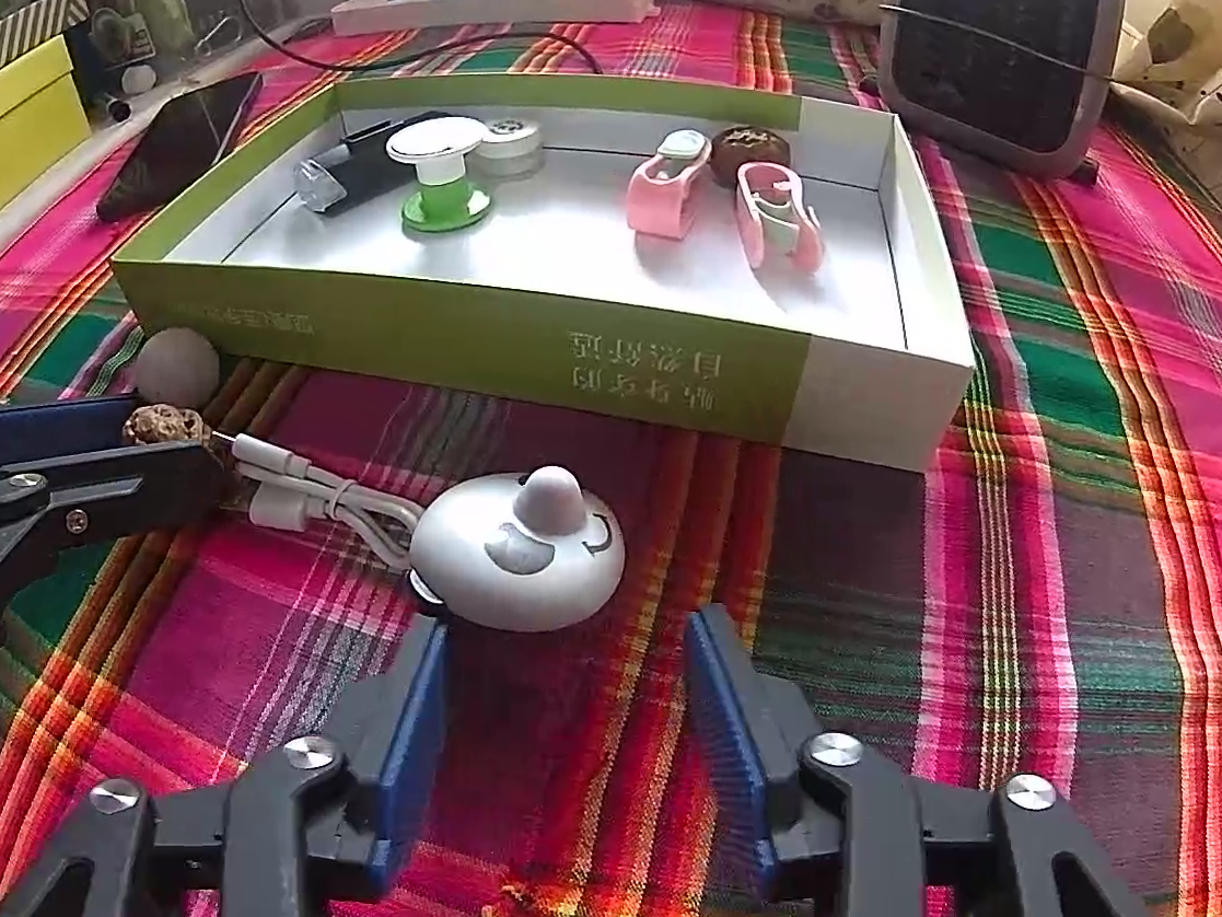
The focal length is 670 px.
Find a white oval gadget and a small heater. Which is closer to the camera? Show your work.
White oval gadget: pixel (516, 552), depth ≈ 11.8 cm
Small heater: pixel (1003, 3), depth ≈ 20.1 cm
Compare the depths: 11.8 < 20.1
Closer: white oval gadget
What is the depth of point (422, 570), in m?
0.124
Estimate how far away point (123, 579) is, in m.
0.144
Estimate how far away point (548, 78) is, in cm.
23.8
